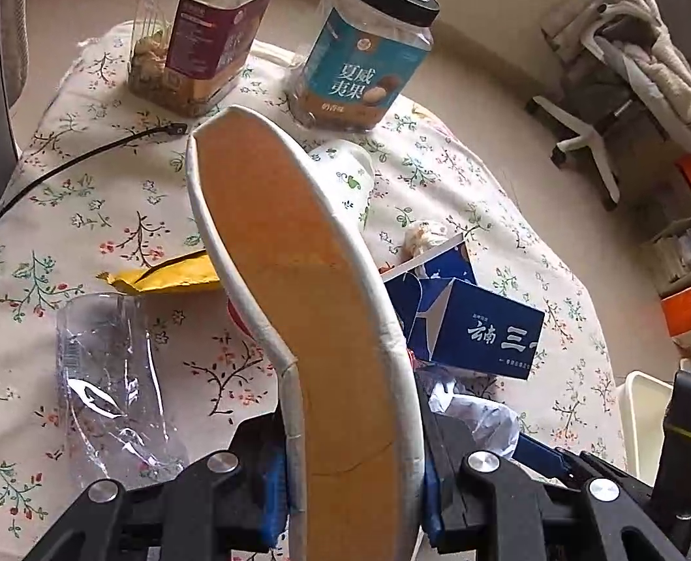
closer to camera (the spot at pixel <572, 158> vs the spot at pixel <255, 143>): spot at pixel <255, 143>
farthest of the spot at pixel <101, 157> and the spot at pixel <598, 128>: spot at pixel <598, 128>
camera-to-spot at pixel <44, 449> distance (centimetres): 16.4
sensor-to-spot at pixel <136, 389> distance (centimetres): 18.9
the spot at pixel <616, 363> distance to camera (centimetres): 89.8
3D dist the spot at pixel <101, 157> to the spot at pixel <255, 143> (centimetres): 24.3
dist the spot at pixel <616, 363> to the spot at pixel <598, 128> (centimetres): 103.0
